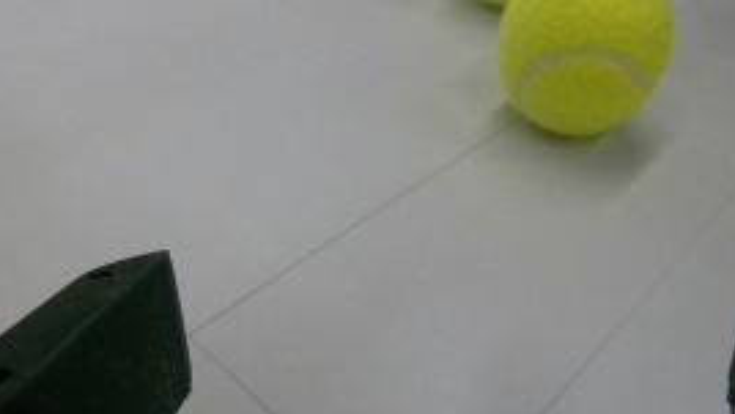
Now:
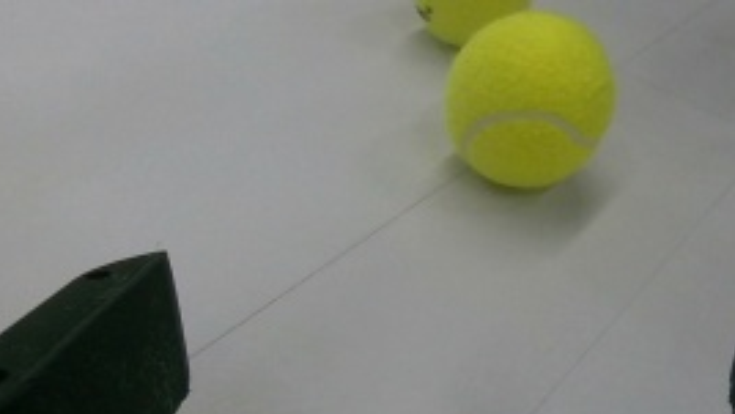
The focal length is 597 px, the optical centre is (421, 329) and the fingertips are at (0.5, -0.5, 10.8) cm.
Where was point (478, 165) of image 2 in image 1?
[531, 112]
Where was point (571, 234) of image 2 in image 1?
[622, 186]
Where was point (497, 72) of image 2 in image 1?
[557, 9]
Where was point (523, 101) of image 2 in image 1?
[583, 38]
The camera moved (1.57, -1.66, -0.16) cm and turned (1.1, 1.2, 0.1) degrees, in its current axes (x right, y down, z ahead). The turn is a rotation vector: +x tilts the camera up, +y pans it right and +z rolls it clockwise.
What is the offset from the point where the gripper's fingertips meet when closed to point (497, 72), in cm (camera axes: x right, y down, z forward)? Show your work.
In image 1: (557, 9)
Lens distortion: small
Corrected for the turn = (557, 9) rotated by (-1.1, -1.2, -0.1) degrees = (542, 25)
Disparity in y = 25 - 72 = -47 px
Pixels from centre = 25 - 329 = -304 px
Depth = (focal length · move down - pixels from centre · move ahead) / disparity = (597 · (-1.66) - (-304) · (-0.16)) / (-47) = (-991.02 - 48.64) / (-47) = -1039.66 / (-47) = 22.1 cm
Right of the camera = (x - centre x) · depth / focal length = (497 - 421) · 22.1 / 597 = 2.8 cm
Down from the camera = (y - centre y) · depth / focal length = (72 - 329) · 22.1 / 597 = -9.5 cm
Offset = (right, down, depth) - fingertips = (2.8, -9.5, 22.1) - (0.5, -0.5, 10.8) = (2.3, -9.0, 11.3) cm
Between the fingers? no
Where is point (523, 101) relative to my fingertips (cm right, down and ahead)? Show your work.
In image 1: (583, 38)
Lens distortion: small
Corrected for the turn = (583, 38) rotated by (-1.1, -1.2, -0.1) degrees = (568, 53)
Disparity in y = 53 - 101 = -48 px
Pixels from centre = 53 - 329 = -276 px
Depth = (focal length · move down - pixels from centre · move ahead) / disparity = (597 · (-1.66) - (-276) · (-0.16)) / (-48) = (-991.02 - 44.16) / (-48) = -1035.18 / (-48) = 21.6 cm
Right of the camera = (x - centre x) · depth / focal length = (523 - 421) · 21.6 / 597 = 3.7 cm
Down from the camera = (y - centre y) · depth / focal length = (101 - 329) · 21.6 / 597 = -8.2 cm
Offset = (right, down, depth) - fingertips = (3.7, -8.2, 21.6) - (0.5, -0.5, 10.8) = (3.2, -7.7, 10.8) cm
Between the fingers? no
